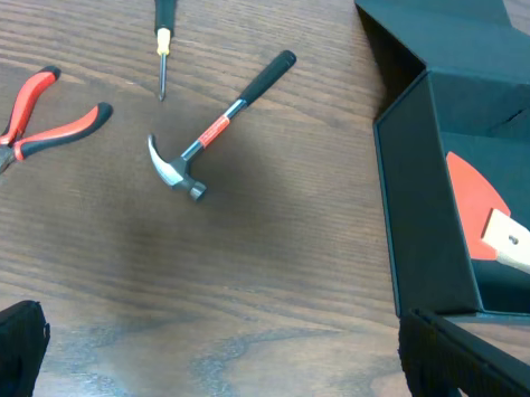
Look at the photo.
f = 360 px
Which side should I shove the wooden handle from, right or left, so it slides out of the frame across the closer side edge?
Left

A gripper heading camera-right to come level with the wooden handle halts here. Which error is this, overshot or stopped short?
Stopped short

